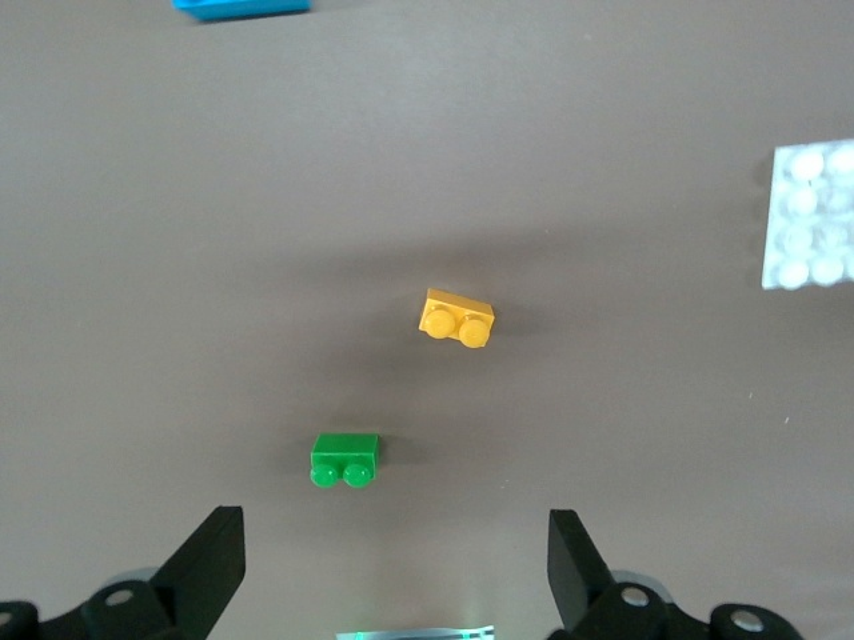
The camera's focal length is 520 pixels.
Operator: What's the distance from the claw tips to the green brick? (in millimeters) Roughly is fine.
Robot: 354 millimetres
